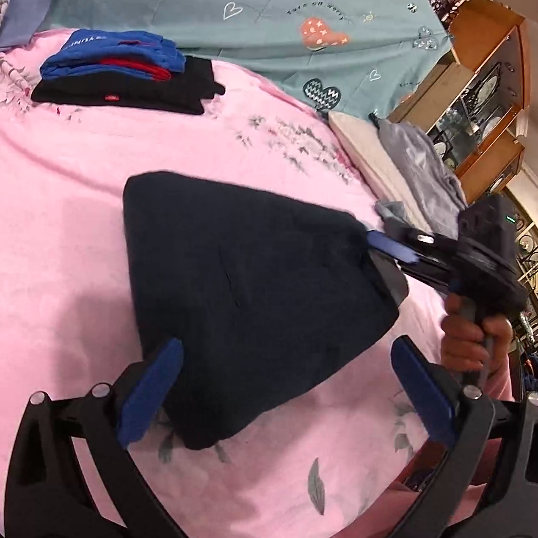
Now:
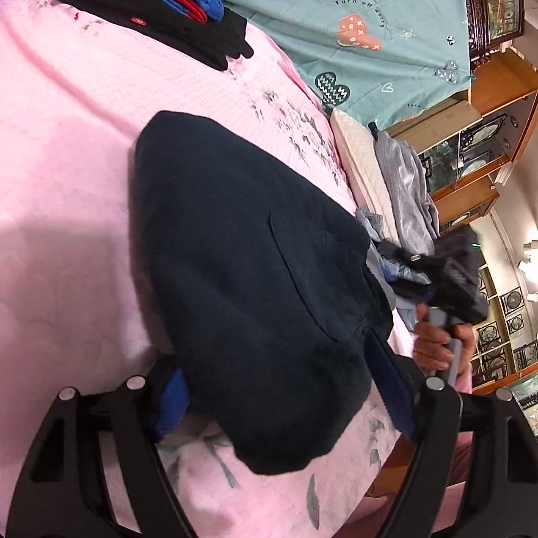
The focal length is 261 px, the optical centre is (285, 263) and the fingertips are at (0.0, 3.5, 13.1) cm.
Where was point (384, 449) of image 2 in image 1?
[415, 436]
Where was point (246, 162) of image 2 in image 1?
[206, 199]
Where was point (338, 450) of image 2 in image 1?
[350, 435]
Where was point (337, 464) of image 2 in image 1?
[349, 449]
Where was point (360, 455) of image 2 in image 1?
[381, 440]
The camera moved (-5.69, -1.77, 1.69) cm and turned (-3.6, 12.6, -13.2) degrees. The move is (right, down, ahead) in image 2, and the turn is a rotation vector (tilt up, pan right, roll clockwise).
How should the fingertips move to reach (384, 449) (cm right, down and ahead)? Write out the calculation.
Same point in image 1: (415, 436)
Lens distortion: too large to triangulate
Depth by eye ~ 19.7 cm
Right of the camera ~ 9.9 cm
Down from the camera ~ 18.6 cm
From the fingertips = (right, down, depth) - fingertips = (9.9, 18.6, 19.7) - (0.0, 3.5, 13.1) = (9.9, 15.1, 6.6) cm
Is that point where the fingertips would close? no
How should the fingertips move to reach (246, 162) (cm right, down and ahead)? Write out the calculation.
Same point in image 1: (206, 199)
Lens distortion: small
With the camera's turn undone = (206, 199) rotated by (3.6, -12.6, 13.2) degrees = (157, 149)
Shift in x = 157 - 246 = -89 px
Pixels from centre = 157 - 285 = -128 px
Depth = (focal length * move right - pixels from centre * move ahead) / shift = (261 * (-5.69) - (-128) * 1.69) / (-89) = (-1485.09 - (-216.32)) / (-89) = -1268.77 / (-89) = 14.3 cm
Right of the camera ~ -2.2 cm
Down from the camera ~ -5.9 cm
From the fingertips = (right, down, depth) - fingertips = (-2.2, -5.9, 14.3) - (0.0, 3.5, 13.1) = (-2.2, -9.4, 1.2) cm
Is that point where the fingertips would close? no
